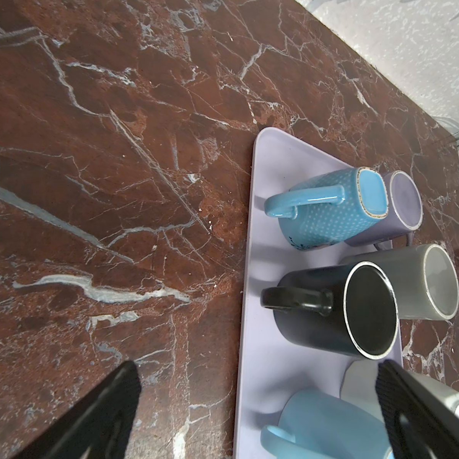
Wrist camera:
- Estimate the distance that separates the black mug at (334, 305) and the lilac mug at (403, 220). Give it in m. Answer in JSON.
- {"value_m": 0.17}
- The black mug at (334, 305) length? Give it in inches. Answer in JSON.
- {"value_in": 5}
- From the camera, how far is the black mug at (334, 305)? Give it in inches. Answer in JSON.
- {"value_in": 9}
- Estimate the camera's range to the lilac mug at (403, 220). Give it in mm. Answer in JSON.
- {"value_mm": 315}
